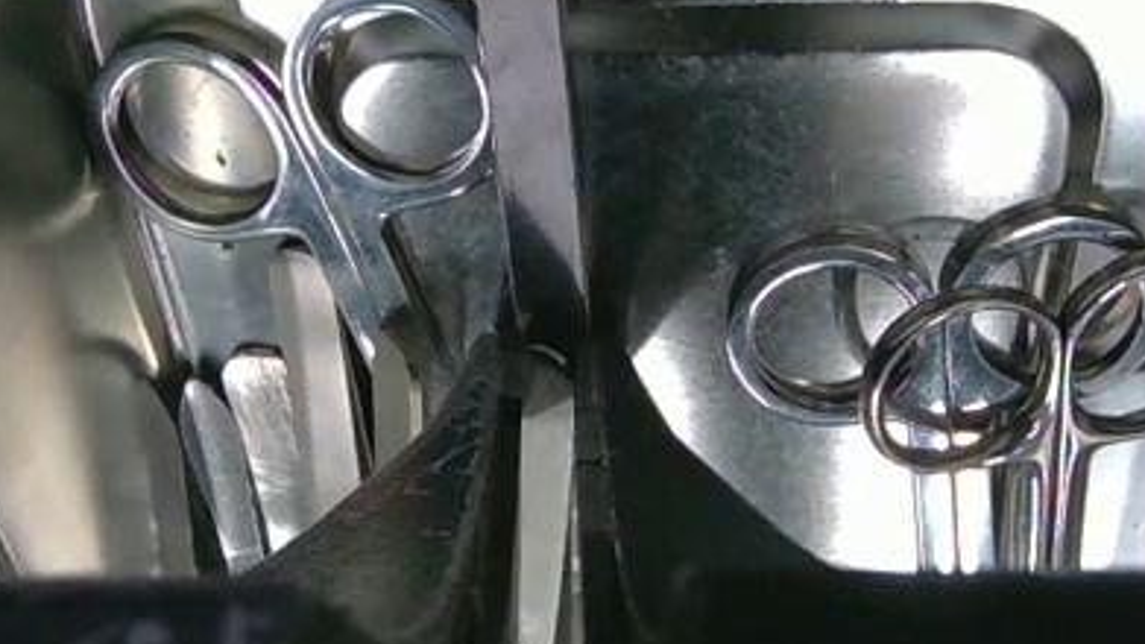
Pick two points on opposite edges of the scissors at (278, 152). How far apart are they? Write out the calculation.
Actual size ≈ 4.6 cm
Endpoints: (98, 119), (469, 187)
Size in the image = √((469 - 98)² + (187 - 119)²) = 377 px
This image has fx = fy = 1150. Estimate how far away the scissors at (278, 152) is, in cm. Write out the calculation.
Depth = focal length · actual size / size in the image = 1150 · 4.6 / 377 = 14.0 cm
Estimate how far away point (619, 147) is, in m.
0.136
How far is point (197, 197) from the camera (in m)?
0.146
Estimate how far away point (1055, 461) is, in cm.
14.9
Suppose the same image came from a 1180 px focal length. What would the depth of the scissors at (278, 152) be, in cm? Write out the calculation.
Depth = focal length · actual size / size in the image = 1180 · 4.6 / 377 = 14.4 cm
